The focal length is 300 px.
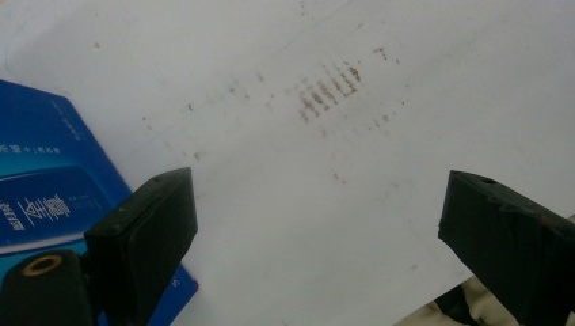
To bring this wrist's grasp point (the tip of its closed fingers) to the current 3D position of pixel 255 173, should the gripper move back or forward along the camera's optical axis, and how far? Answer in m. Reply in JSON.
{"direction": "forward", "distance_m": 0.192}

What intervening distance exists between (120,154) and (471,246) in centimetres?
32.5

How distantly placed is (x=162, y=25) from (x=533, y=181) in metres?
0.41

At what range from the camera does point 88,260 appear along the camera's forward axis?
0.06m

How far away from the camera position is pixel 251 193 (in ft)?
1.01

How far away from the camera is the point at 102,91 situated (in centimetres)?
30.9

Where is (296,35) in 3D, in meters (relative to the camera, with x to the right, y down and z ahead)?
(0.009, -0.129, 0.299)

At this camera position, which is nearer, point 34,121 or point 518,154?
point 34,121

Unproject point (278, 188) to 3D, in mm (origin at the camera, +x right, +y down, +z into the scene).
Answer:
(-10, 25, 306)

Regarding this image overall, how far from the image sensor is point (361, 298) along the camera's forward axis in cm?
30.6

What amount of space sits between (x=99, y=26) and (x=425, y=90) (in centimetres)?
34.3

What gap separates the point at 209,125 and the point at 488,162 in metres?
0.29

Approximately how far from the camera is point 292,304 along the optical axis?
1.015 feet

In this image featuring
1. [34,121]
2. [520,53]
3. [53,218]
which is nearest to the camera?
[53,218]

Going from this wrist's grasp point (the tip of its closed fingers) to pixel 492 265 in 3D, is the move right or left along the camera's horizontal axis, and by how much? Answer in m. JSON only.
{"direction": "right", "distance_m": 0.043}

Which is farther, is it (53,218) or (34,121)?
(34,121)

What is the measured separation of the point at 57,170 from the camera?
0.23m

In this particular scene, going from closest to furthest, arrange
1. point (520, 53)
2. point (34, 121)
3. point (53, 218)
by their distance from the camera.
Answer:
1. point (53, 218)
2. point (34, 121)
3. point (520, 53)

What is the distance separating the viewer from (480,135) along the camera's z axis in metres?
0.29

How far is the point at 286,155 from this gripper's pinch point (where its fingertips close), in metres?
0.19

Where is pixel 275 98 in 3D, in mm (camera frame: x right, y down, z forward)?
(-12, -67, 302)

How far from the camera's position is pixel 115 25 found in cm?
30.6

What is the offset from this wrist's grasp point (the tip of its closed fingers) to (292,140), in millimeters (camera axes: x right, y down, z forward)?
(-5, -31, 190)

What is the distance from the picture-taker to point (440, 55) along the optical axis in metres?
0.29

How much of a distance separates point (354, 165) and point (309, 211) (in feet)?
0.22

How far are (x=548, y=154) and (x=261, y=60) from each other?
30.5 cm
